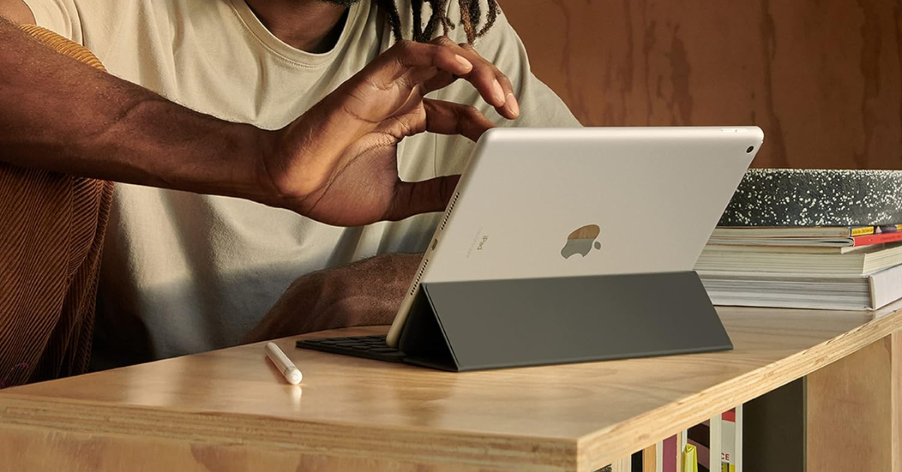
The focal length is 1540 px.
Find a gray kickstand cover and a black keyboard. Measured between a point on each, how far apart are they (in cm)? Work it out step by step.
Gray kickstand cover: at (559, 320), depth ≈ 118.3 cm
Black keyboard: at (355, 346), depth ≈ 123.9 cm
Gap across the image ≈ 16.2 cm
Depth gap = 123.9 - 118.3 = 5.6 cm
Distance = √(gap across the image² + depth gap²) = √(16.2² + 5.6²) = 17.1 cm
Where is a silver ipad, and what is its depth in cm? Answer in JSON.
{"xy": [585, 205], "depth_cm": 116.0}
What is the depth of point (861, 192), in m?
1.60
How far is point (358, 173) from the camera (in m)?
1.39
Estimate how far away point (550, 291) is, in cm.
118.6
